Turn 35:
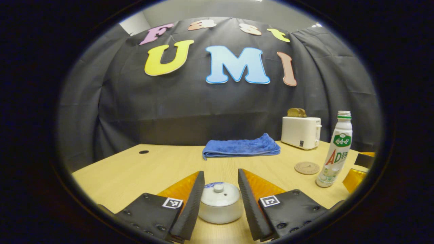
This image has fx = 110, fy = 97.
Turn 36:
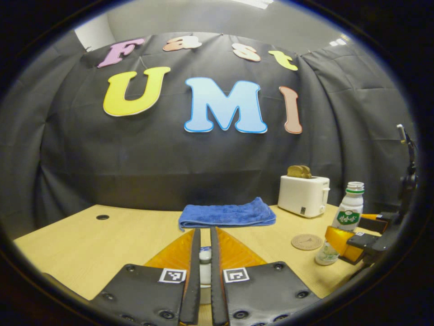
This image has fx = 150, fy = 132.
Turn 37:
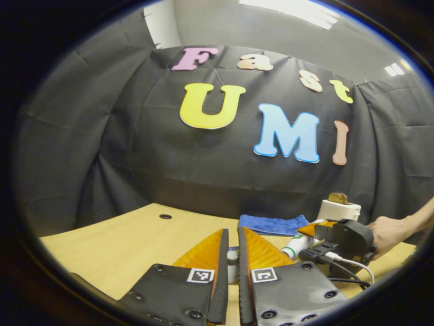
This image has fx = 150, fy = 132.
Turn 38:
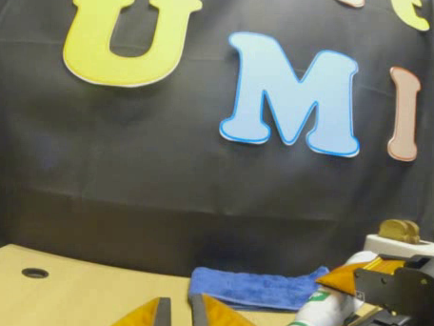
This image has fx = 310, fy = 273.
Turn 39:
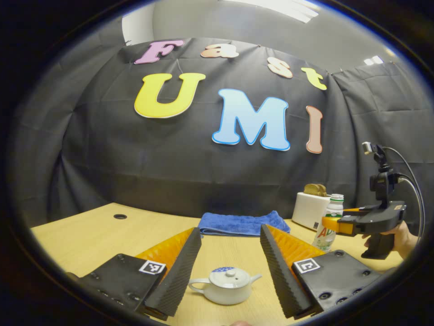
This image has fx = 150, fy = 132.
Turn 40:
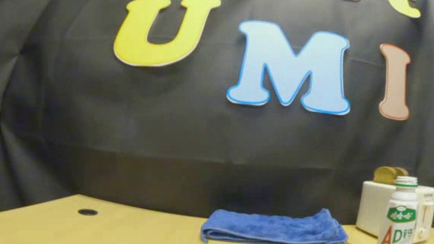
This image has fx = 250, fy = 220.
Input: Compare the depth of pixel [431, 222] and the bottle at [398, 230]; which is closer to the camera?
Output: The bottle at [398, 230]
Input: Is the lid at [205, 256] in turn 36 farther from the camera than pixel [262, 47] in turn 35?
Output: Nope
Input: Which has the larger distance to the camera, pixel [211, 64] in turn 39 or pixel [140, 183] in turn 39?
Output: Pixel [211, 64] in turn 39
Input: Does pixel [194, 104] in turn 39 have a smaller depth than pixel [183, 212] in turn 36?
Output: Nope
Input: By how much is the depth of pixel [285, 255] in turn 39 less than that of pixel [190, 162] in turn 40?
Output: 637 millimeters
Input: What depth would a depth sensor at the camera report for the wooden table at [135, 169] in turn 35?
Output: Approximately 283 millimeters
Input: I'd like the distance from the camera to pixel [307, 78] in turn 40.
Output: Approximately 727 millimeters
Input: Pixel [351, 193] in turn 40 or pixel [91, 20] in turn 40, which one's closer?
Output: Pixel [351, 193] in turn 40
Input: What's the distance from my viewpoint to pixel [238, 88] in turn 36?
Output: Approximately 650 millimeters
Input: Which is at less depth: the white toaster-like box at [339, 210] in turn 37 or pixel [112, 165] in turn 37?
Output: The white toaster-like box at [339, 210] in turn 37
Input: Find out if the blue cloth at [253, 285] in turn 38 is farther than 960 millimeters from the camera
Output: Nope
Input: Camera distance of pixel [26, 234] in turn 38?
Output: Approximately 672 millimeters
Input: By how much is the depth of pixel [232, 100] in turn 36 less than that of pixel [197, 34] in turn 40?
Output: 168 millimeters
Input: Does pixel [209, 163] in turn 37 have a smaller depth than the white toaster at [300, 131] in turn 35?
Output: Nope
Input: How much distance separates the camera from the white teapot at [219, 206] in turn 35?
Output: Approximately 97 millimeters
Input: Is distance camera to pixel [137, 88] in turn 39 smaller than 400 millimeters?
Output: Nope
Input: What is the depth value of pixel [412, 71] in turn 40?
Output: Approximately 718 millimeters
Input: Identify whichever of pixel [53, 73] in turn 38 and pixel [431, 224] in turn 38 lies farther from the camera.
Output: Pixel [431, 224] in turn 38
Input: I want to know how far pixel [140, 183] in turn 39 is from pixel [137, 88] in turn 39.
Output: Approximately 617 millimeters
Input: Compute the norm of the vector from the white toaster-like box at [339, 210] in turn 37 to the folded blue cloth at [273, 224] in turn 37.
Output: Approximately 351 millimeters
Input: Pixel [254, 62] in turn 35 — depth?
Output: Approximately 557 millimeters
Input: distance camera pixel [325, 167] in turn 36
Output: Approximately 714 millimeters
